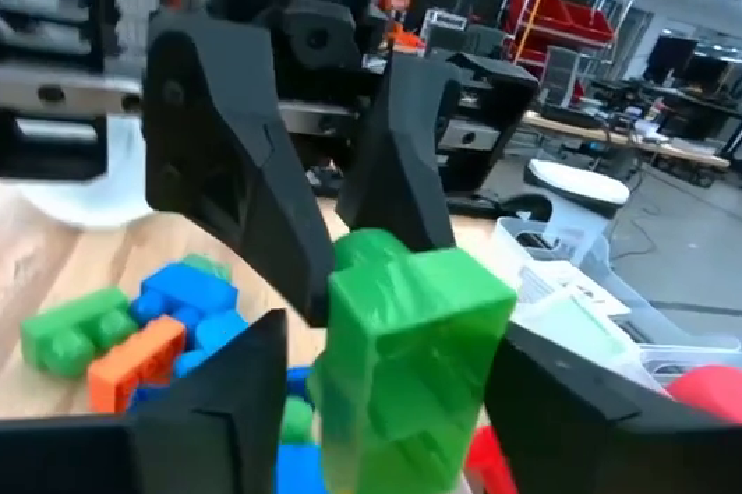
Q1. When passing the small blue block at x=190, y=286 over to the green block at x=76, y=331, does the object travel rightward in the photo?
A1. no

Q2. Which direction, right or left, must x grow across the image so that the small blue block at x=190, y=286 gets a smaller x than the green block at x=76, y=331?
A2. left

